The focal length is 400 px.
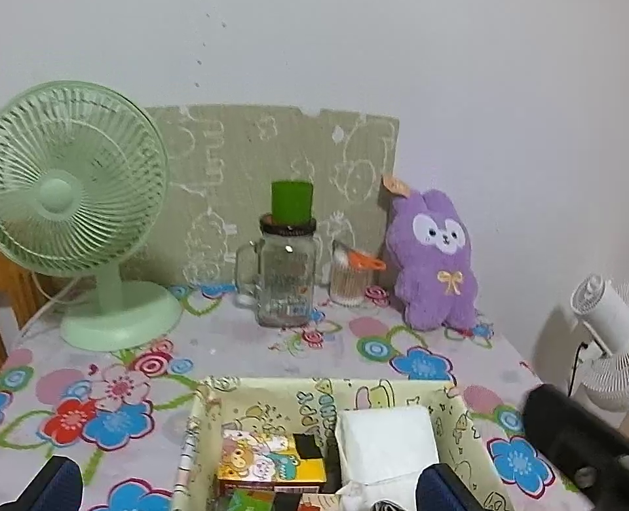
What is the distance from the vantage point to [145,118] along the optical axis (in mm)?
348

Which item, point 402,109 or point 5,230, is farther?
point 402,109

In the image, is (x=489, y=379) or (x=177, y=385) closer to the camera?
(x=177, y=385)

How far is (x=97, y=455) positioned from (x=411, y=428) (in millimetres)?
268

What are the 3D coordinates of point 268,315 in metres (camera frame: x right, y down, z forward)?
(-0.060, 0.078, 0.516)

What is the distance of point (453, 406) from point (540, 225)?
59.9 centimetres

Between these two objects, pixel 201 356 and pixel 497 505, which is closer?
pixel 497 505

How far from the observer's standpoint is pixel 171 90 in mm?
523

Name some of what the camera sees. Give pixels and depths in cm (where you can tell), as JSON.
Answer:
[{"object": "mint-green desk fan", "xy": [73, 196], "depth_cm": 32.9}, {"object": "green patterned board", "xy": [276, 150], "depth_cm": 58.8}, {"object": "glass mug jar", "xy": [285, 274]}, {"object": "small container", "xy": [351, 278], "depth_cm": 58.7}, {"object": "purple plush bunny", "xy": [436, 258], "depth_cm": 56.2}, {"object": "white tissue pack", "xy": [387, 441], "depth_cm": 24.5}]

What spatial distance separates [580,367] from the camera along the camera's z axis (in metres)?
0.673

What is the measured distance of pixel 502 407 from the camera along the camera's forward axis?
412 millimetres

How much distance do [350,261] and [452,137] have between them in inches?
11.22

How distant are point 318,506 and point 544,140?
737mm

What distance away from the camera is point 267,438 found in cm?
26.7

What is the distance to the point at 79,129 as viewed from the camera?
0.317 m

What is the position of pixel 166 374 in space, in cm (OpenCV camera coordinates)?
(-16.4, 12.9, 41.0)

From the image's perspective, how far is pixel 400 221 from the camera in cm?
59.9

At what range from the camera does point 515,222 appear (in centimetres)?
70.9
